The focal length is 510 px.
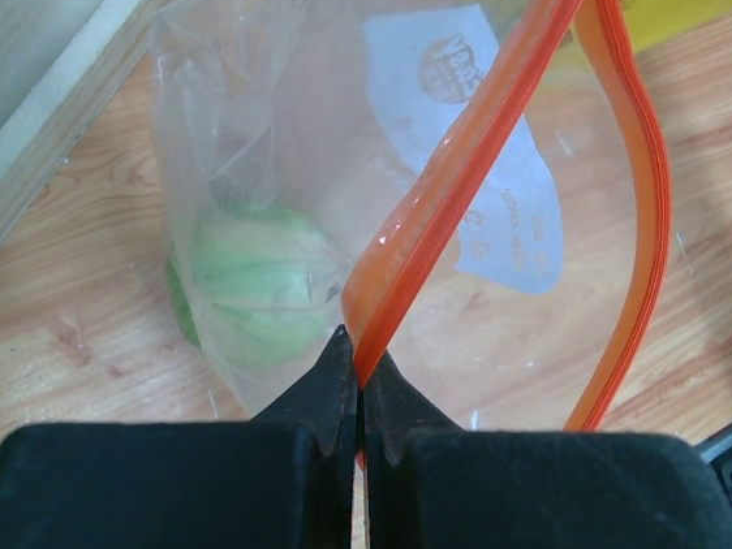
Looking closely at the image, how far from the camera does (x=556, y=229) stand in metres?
0.42

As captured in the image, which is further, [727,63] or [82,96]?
[727,63]

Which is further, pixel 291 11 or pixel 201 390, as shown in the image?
pixel 291 11

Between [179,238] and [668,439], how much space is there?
34.0 centimetres

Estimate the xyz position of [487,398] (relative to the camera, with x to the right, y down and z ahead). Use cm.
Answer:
(9.5, 9.7, 39.8)

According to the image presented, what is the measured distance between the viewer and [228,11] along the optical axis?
0.36 m

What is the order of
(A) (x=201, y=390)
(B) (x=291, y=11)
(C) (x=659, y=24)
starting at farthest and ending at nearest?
(B) (x=291, y=11), (A) (x=201, y=390), (C) (x=659, y=24)

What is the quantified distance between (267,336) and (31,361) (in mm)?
146

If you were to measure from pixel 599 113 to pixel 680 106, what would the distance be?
0.303ft

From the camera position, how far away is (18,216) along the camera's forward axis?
0.31 m

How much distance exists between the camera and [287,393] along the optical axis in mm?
94

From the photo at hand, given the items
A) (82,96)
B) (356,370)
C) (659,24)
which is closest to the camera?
(356,370)

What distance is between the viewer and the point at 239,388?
1.140 ft

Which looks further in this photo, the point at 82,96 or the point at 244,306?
the point at 244,306

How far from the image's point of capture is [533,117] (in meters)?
0.42

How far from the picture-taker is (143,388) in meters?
0.33

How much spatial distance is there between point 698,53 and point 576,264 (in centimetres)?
24.7

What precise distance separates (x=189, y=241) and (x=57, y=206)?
0.273 feet

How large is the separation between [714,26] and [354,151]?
15.07 inches

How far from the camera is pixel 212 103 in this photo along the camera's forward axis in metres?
0.36

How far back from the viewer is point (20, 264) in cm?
31.3

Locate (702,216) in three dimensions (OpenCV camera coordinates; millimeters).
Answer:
(311, -54, 468)

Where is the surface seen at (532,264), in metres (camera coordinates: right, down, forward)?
(0.135, -0.008, 0.414)
